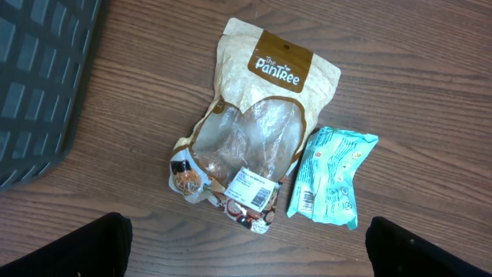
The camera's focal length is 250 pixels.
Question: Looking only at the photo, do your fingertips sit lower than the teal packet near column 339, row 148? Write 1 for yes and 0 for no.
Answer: 1

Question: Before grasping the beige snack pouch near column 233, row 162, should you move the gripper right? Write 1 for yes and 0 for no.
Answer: 0

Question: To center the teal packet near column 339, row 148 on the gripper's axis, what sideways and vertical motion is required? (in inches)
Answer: 4.2 to the right and 2.5 down

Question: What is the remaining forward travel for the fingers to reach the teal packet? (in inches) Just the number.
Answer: 7.1

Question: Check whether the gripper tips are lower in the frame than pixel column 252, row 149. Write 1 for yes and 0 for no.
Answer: 1

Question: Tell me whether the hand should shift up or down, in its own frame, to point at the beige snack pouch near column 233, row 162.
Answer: down

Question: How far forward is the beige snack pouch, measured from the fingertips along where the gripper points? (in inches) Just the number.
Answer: 6.4

